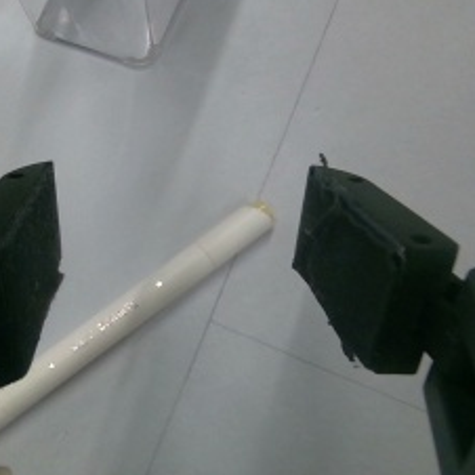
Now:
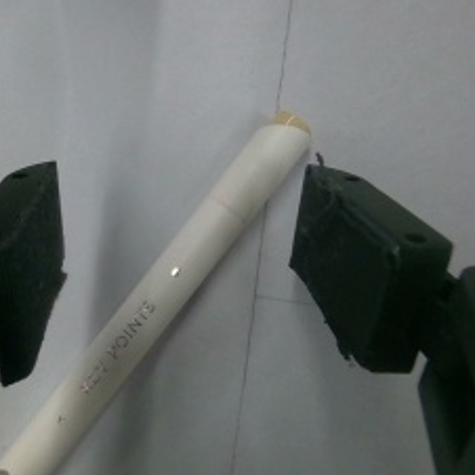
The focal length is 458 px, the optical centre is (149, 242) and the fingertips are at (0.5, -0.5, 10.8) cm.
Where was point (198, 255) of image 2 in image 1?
[177, 278]
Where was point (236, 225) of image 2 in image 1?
[209, 266]
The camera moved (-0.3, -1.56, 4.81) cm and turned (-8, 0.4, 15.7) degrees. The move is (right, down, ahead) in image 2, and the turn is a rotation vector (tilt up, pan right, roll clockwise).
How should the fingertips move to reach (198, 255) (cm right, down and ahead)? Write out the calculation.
Match in image 1: (177, 278)
Lens distortion: small
Without the rotation = (177, 278) rotated by (8, -0.4, -15.7) degrees = (174, 206)
Disparity in y = 206 − 255 = -49 px
Pixels from centre = 206 − 242 = -36 px
Depth = (focal length × move down − pixels from centre × move ahead) ÷ disparity = (458 × (-1.56) − (-36) × 4.81) ÷ (-49) = (-714.48 − (-173.16)) ÷ (-49) = -541.32 ÷ (-49) = 11.0 cm
Right of the camera = (x − centre x) × depth ÷ focal length = (198 − 149) × 11.0 ÷ 458 = 1.2 cm
Down from the camera = (y − centre y) × depth ÷ focal length = (255 − 242) × 11.0 ÷ 458 = 0.3 cm
From the fingertips = (right, down, depth) − fingertips = (1.2, 0.3, 11.0) − (0.5, -0.5, 10.8) = (0.7, 0.8, 0.2) cm
Would the fingertips close on that exact spot? yes
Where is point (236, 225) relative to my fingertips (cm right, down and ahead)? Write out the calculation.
Match in image 1: (209, 266)
Lens distortion: small
Without the rotation = (209, 266) rotated by (8, -0.4, -15.7) degrees = (202, 186)
Disparity in y = 186 − 225 = -39 px
Pixels from centre = 186 − 242 = -56 px
Depth = (focal length × move down − pixels from centre × move ahead) ÷ disparity = (458 × (-1.56) − (-56) × 4.81) ÷ (-39) = (-714.48 − (-269.36)) ÷ (-39) = -445.12 ÷ (-39) = 11.4 cm
Right of the camera = (x − centre x) × depth ÷ focal length = (236 − 149) × 11.4 ÷ 458 = 2.2 cm
Down from the camera = (y − centre y) × depth ÷ focal length = (225 − 242) × 11.4 ÷ 458 = -0.4 cm
From the fingertips = (right, down, depth) − fingertips = (2.2, -0.4, 11.4) − (0.5, -0.5, 10.8) = (1.7, 0.1, 0.6) cm
Would the fingertips close on that exact spot? maybe
